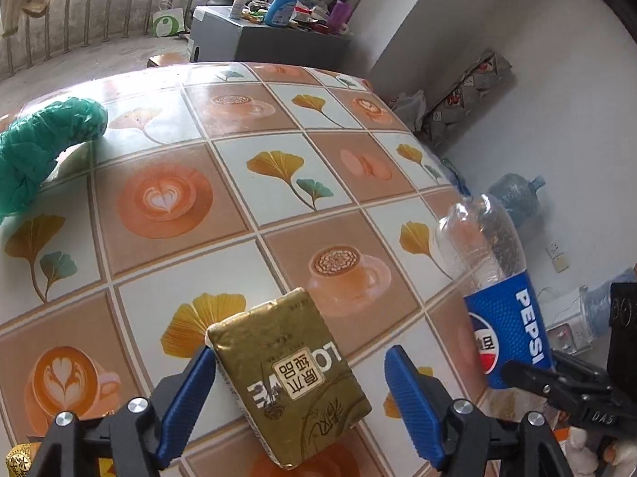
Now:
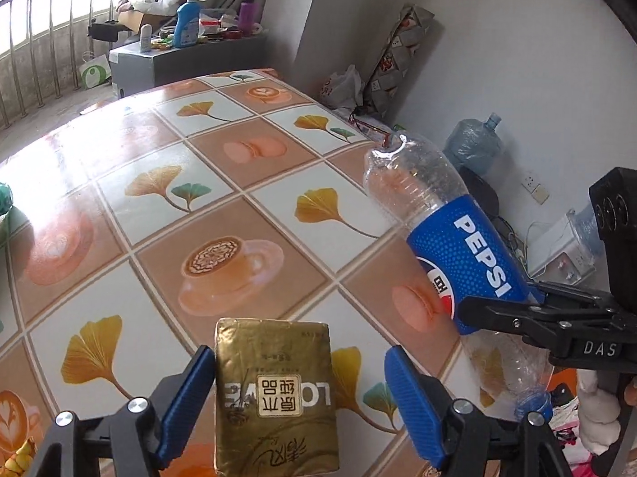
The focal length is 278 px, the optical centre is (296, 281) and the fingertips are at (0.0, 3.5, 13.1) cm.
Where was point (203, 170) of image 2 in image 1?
[324, 171]
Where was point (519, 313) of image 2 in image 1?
[549, 381]
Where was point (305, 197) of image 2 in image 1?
[406, 226]
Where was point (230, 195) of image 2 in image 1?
[349, 205]
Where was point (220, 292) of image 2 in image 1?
[342, 296]
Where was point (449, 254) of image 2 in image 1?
[506, 320]
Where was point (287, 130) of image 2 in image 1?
[391, 155]
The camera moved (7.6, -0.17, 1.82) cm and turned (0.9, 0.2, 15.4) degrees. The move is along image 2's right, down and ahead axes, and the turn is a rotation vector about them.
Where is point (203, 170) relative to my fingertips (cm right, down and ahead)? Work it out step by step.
Match in image 1: (324, 171)
Lens distortion: too large to triangulate
Depth by eye ≈ 21.1 cm
Right of the camera ≈ -7.8 cm
Down from the camera ≈ -9.3 cm
Offset = (right, down, depth) − fingertips = (-7.8, -9.3, 21.1) − (0.0, 3.5, 13.1) = (-7.8, -12.8, 8.0) cm
Between the fingers? no
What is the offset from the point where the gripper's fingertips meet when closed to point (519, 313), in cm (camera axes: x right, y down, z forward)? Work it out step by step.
Match in image 1: (549, 381)
Lens distortion: too large to triangulate
Depth by eye ≈ 11.1 cm
Right of the camera ≈ 11.7 cm
Down from the camera ≈ 1.7 cm
Offset = (right, down, depth) − fingertips = (11.7, 1.7, 11.1) − (0.0, 3.5, 13.1) = (11.7, -1.8, -2.0) cm
Between the fingers? no
